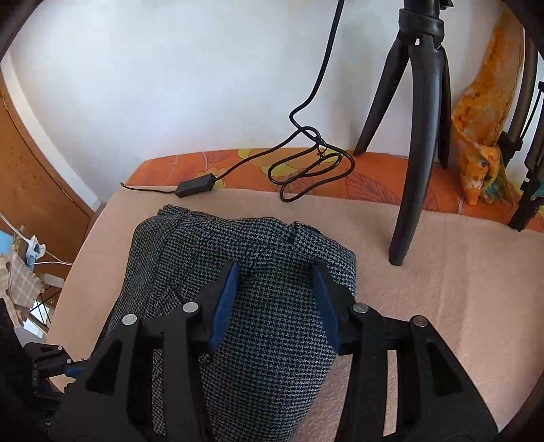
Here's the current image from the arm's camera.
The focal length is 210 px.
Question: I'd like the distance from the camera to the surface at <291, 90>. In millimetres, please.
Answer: 213

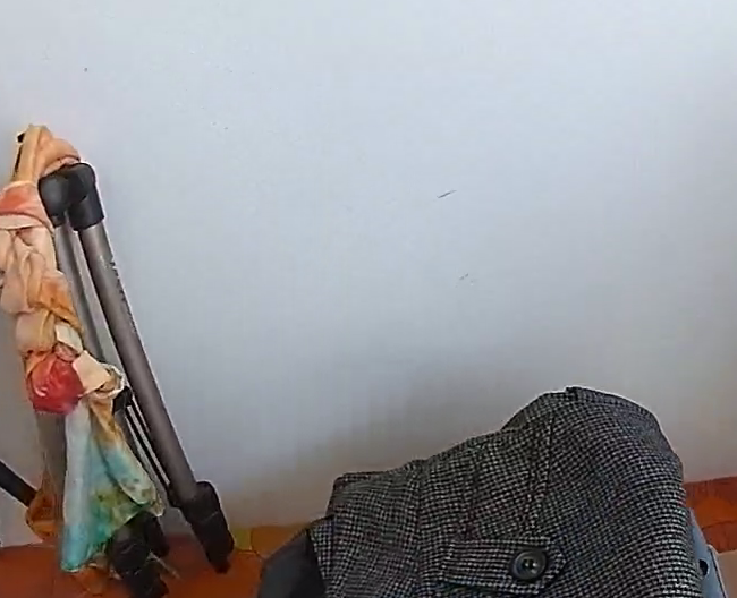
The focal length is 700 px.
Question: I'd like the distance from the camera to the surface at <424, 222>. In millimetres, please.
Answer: 423

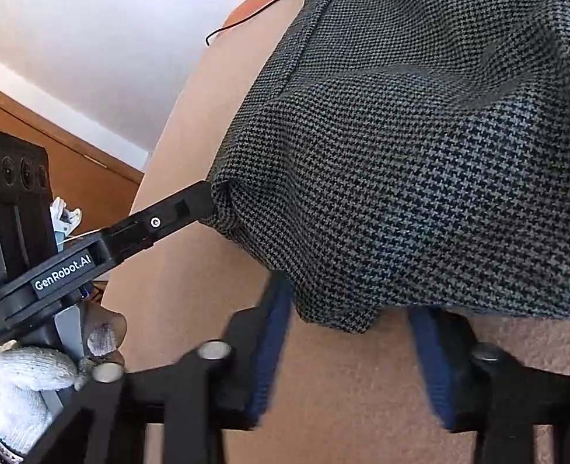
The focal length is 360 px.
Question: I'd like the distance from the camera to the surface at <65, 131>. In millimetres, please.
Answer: 1341

